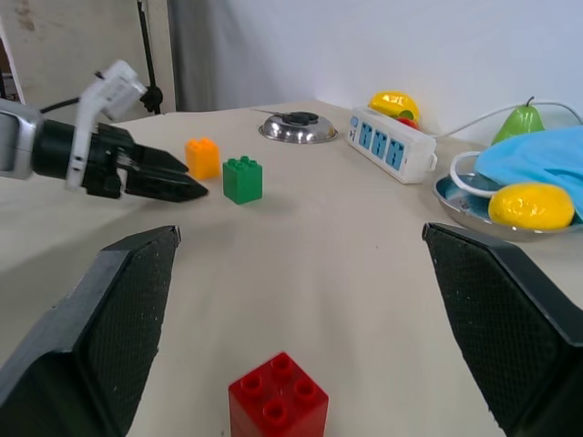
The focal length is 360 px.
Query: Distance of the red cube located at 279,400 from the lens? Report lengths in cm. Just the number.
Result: 14.6
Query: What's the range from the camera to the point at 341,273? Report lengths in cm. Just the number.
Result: 28.8
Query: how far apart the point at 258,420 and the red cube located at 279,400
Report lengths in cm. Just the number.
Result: 1.1
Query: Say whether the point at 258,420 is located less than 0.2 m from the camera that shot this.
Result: yes
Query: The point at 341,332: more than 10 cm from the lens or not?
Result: yes
